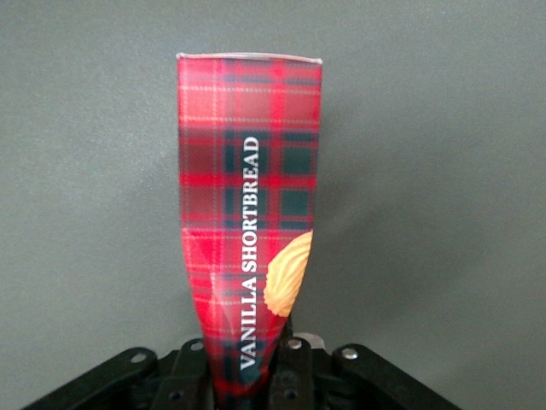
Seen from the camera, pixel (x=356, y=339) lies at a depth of 0.223 metres.
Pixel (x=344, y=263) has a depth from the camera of 0.212 metres.
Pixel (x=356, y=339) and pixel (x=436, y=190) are 0.112 metres apart.
